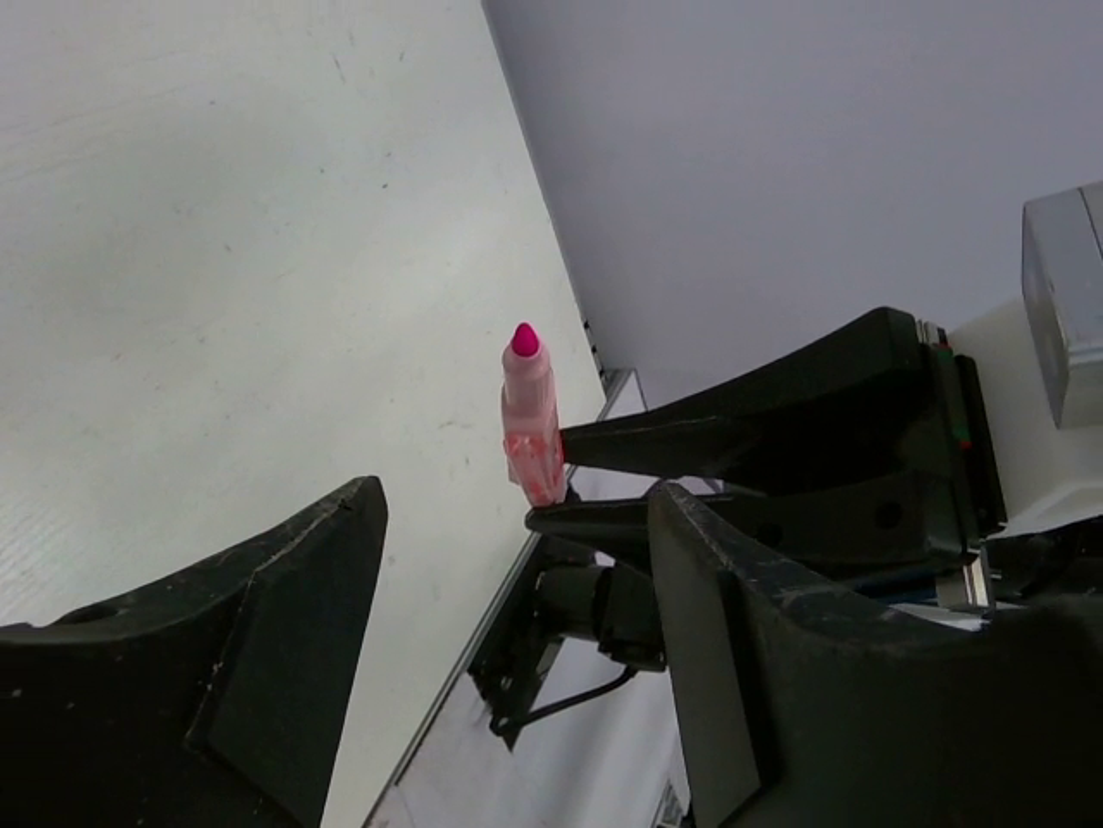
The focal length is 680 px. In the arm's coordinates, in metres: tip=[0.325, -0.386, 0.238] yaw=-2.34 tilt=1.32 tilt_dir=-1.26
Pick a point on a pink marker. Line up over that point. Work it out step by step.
Pink marker: pixel (529, 418)
Going straight down, the gripper lands at: (25, 502)
Offset right in the image ≈ 0.012 m
Offset up in the image ≈ 0.019 m
Image right, in the arm's axes = (cos(yaw), sin(yaw)) = (cos(-2.34), sin(-2.34)) = (-0.696, -0.718)
Image up, in the arm's axes = (-sin(yaw), cos(yaw)) = (0.718, -0.696)
Move = offset right × image right + offset up × image up = 0.012 × (-0.696, -0.718) + 0.019 × (0.718, -0.696) = (0.005, -0.022) m
Target = tip + move = (0.325, -0.386) + (0.005, -0.022) = (0.330, -0.408) m
Length of the move = √(0.005² + (-0.022)²) = 0.023 m
Lined up to begin with (within 0.02 m)? 0.023 ≥ 0.02, so no
